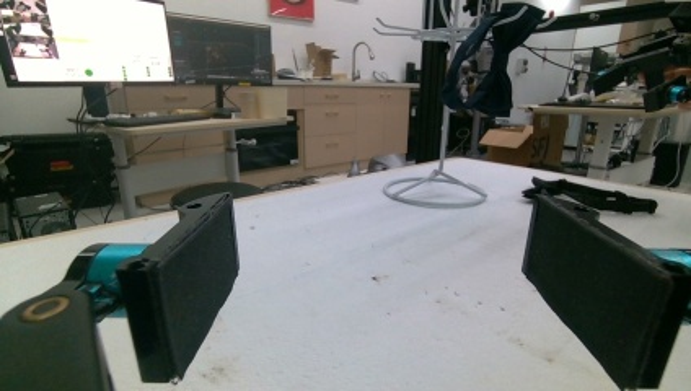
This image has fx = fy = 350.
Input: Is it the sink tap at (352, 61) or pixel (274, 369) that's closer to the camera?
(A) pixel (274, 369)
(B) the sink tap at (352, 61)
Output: (A) pixel (274, 369)
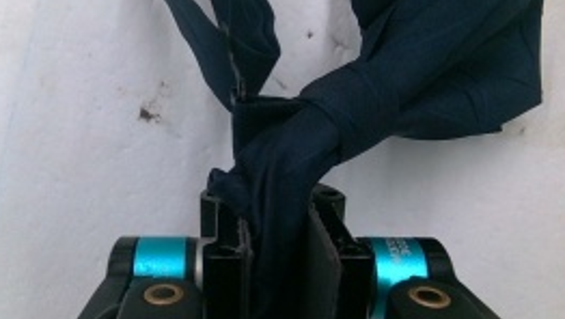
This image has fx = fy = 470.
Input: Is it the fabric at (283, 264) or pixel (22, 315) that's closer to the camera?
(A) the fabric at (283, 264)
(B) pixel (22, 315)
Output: (A) the fabric at (283, 264)
